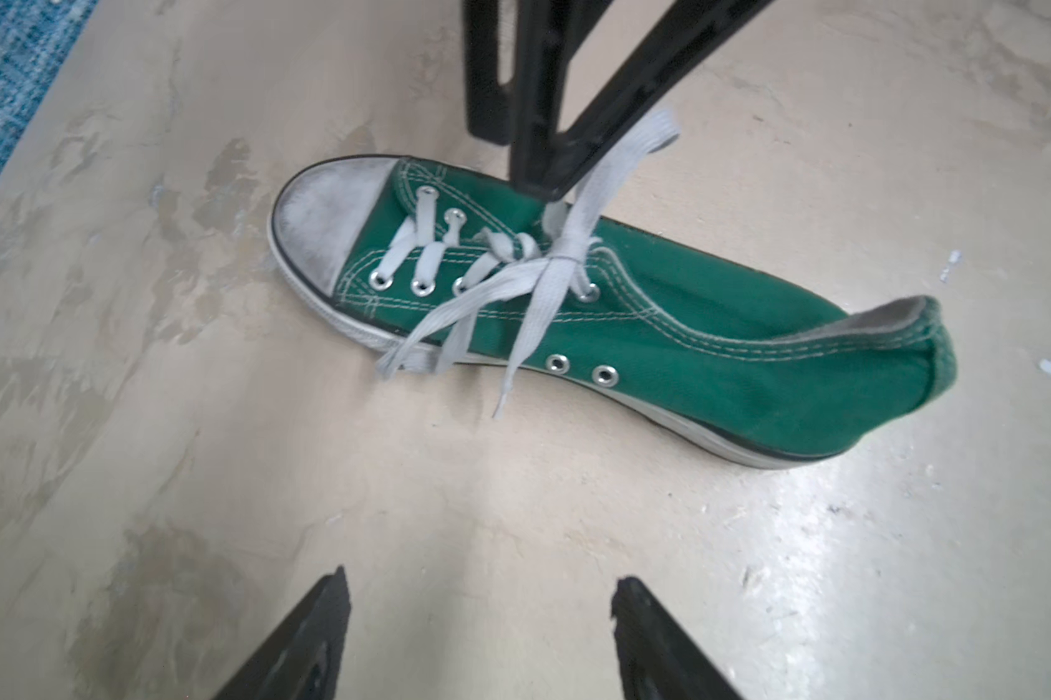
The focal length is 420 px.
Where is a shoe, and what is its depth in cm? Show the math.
Pixel: (714, 350)
Opposite edges: (280, 192), (950, 345)
Apparent size = √((950 − 280)² + (345 − 192)²) = 687 px
Actual size ≈ 24.7 cm
Distance = focal length × actual size / apparent size = 420 × 24.7 / 687 = 15.1 cm
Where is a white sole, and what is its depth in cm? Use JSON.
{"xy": [702, 440], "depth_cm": 16.0}
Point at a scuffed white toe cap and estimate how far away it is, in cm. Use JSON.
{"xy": [320, 220], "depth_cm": 18.5}
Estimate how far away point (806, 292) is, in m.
0.153
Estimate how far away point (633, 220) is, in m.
0.205
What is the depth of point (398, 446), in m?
0.197
